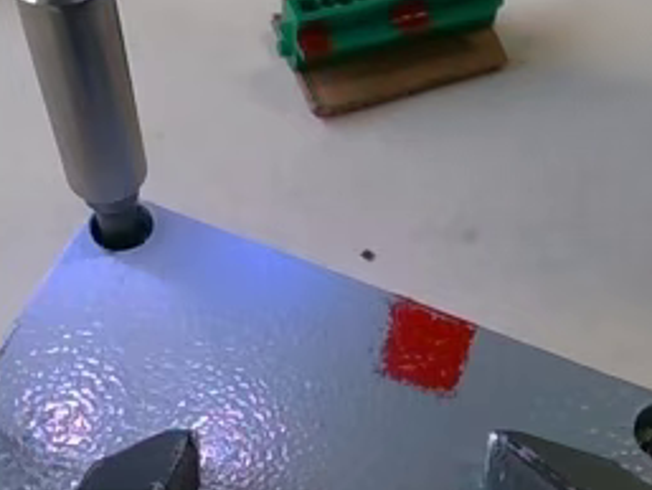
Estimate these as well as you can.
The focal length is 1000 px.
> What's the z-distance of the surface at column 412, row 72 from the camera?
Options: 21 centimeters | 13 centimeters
21 centimeters
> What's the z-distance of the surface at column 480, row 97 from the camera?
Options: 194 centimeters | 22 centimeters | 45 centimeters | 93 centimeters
22 centimeters
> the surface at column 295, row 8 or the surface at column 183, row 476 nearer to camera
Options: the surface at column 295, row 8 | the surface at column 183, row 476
the surface at column 183, row 476
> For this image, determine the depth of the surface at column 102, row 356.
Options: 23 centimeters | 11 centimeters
11 centimeters
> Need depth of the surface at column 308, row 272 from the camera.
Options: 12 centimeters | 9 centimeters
12 centimeters
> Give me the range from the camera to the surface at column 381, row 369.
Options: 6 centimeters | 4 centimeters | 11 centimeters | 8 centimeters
11 centimeters
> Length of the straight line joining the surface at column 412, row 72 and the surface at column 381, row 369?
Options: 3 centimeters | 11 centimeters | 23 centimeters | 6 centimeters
11 centimeters
